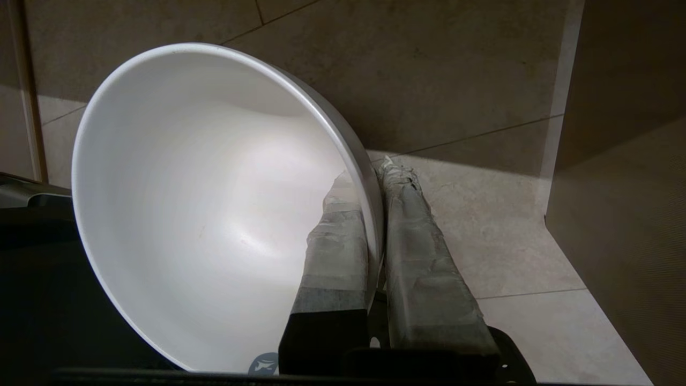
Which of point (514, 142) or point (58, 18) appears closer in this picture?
point (514, 142)

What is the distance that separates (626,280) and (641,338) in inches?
2.08

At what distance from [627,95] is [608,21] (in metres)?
0.135

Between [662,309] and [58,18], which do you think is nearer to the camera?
[662,309]

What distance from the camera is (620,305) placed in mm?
318

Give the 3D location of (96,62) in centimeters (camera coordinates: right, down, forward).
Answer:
(-64.0, -33.8, 87.8)

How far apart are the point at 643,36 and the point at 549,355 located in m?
0.615

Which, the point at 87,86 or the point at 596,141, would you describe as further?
the point at 87,86

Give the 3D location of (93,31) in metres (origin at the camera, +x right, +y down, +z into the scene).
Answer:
(-0.629, -0.407, 0.854)

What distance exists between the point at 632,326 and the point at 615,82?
259 mm

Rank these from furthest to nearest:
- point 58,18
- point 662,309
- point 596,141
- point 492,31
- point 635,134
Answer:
point 58,18 > point 492,31 > point 596,141 > point 635,134 > point 662,309

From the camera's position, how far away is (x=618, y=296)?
32.7 cm

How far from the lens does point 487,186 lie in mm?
658

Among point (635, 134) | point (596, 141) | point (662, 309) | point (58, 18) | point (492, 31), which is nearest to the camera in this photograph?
point (662, 309)

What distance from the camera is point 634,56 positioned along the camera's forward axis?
34.8cm

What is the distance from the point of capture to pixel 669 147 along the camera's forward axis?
27.4 centimetres

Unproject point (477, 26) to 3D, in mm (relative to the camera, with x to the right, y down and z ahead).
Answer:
(228, -292, 599)

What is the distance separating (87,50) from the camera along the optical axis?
876 millimetres

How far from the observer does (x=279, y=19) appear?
2.309 ft

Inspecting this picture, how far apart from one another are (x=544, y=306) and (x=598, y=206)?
372 millimetres

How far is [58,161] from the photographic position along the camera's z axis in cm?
100.4

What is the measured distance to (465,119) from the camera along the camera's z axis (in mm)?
642

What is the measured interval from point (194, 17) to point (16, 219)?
24.58 inches
